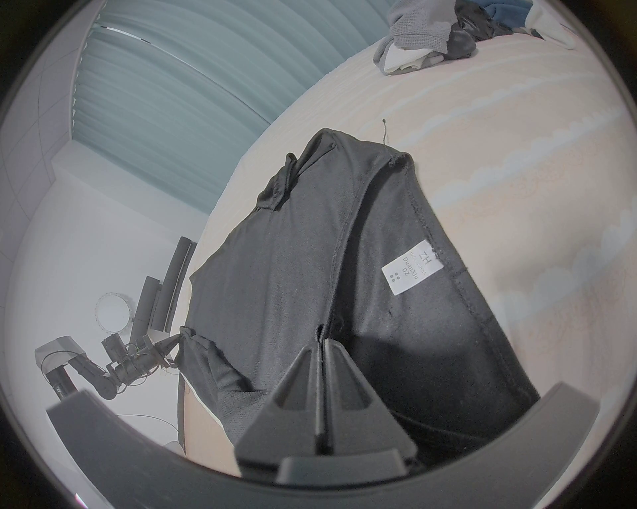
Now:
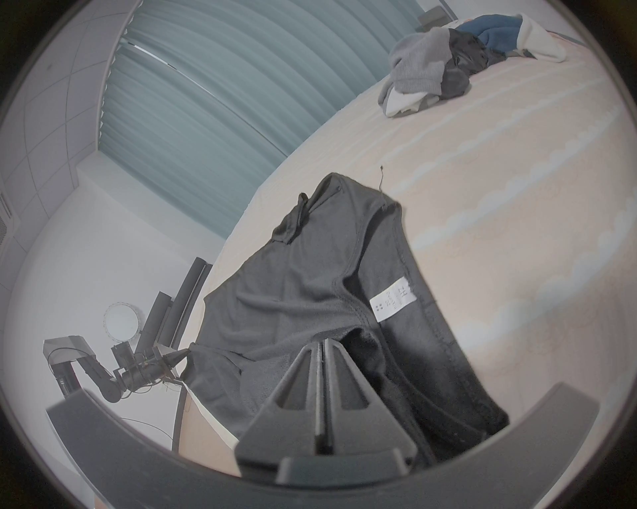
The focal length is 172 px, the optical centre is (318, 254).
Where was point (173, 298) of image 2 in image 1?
[162, 281]
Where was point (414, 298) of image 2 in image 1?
[441, 266]
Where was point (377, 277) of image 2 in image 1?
[389, 241]
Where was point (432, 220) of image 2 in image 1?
[452, 175]
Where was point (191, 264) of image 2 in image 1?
[176, 245]
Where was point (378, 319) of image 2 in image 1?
[395, 292]
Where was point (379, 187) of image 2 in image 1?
[383, 141]
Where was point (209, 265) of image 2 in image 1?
[194, 244]
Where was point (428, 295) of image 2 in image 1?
[458, 262]
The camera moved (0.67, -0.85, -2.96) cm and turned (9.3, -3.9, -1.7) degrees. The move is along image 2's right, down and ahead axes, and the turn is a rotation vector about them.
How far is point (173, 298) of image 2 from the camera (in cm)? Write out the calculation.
In image 1: (162, 281)
Lens distortion: too large to triangulate
Depth by eye ~ 172.4 cm
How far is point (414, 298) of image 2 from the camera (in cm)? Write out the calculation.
In image 1: (441, 266)
Lens distortion: too large to triangulate
Depth by eye ~ 10.2 cm
